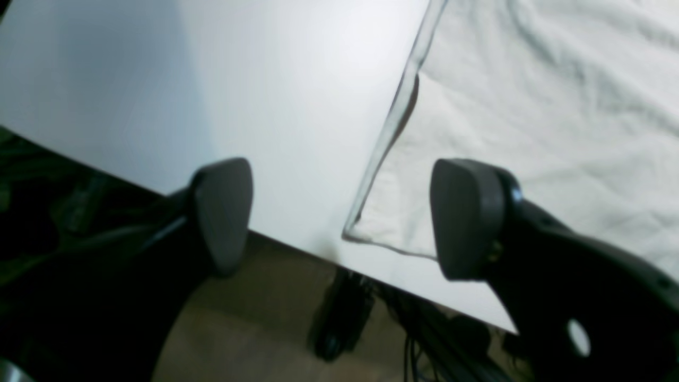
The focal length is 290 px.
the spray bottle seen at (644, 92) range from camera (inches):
not in view
the spot at (116, 172) observed depth (inches):
7
the table seen at (239, 105) z distance from camera (inches):
7
